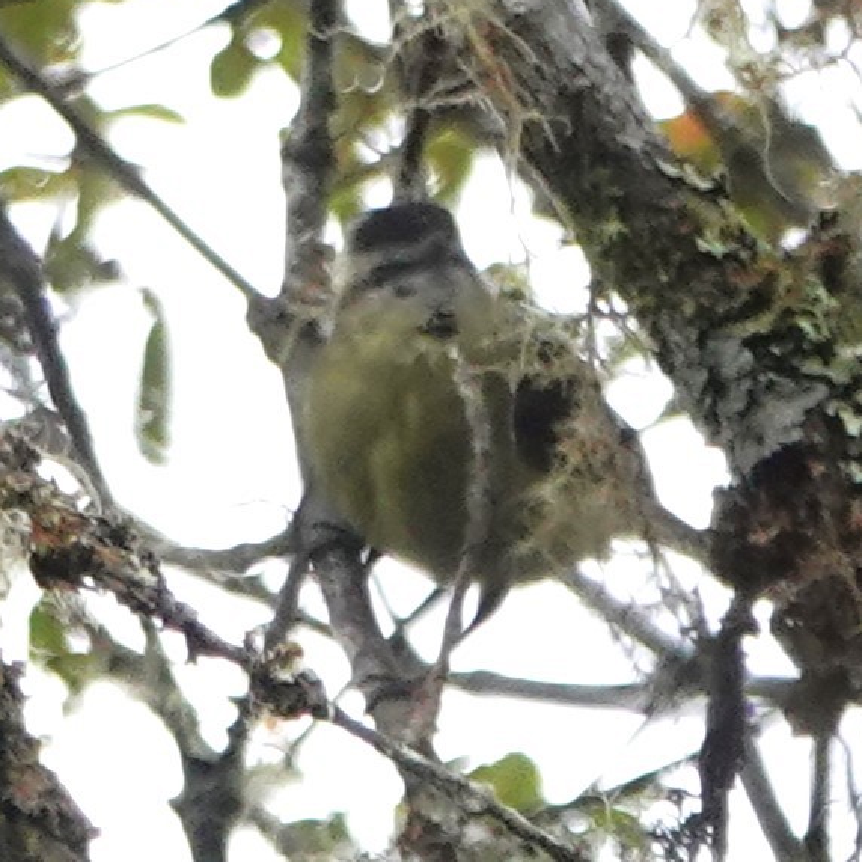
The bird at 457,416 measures 7.1 centimeters across.
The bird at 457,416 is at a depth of 78.3 centimeters.
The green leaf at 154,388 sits 73.4 centimeters from the camera.
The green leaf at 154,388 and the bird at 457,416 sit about 8.5 centimeters from each other.
